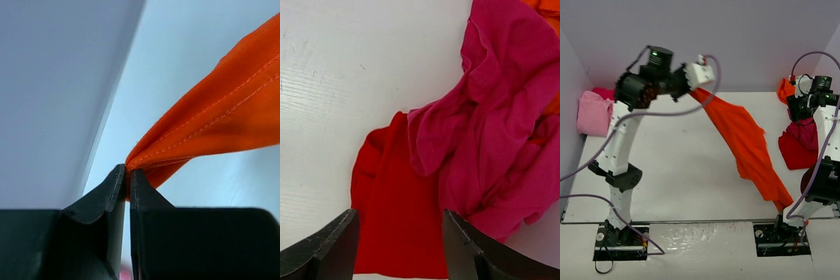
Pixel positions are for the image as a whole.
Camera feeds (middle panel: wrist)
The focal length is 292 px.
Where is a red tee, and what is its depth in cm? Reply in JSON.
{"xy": [387, 206], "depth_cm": 33.4}
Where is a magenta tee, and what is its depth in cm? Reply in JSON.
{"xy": [497, 133], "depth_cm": 29.9}
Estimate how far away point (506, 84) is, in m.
0.313
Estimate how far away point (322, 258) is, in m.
0.086
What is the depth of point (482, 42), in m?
0.308
